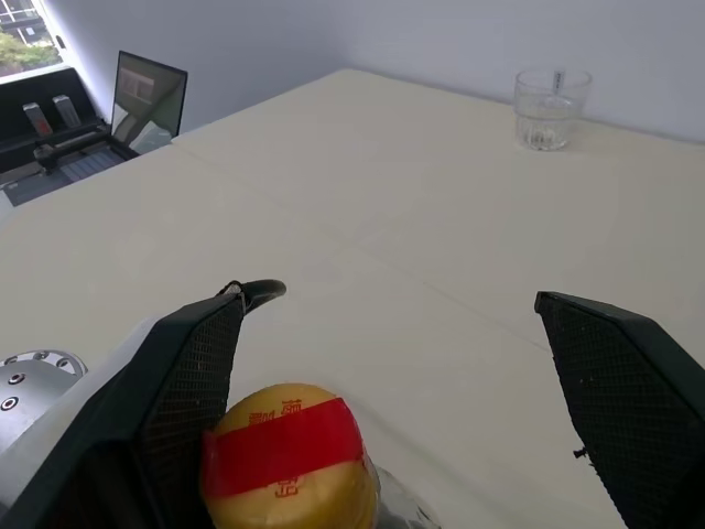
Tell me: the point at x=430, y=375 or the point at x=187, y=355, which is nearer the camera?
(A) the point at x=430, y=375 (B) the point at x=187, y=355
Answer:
B
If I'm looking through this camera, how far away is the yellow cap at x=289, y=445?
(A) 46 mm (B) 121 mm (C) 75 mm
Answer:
C
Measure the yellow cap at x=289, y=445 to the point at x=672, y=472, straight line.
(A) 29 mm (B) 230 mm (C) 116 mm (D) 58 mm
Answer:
D
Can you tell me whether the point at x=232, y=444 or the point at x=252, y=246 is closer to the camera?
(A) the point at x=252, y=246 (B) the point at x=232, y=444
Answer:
B
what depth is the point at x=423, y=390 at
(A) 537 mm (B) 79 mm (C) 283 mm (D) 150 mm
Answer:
C
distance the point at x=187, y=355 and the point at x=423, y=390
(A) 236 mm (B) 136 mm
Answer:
A
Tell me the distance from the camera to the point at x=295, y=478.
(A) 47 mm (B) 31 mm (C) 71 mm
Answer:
C
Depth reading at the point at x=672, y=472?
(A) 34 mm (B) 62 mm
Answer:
B
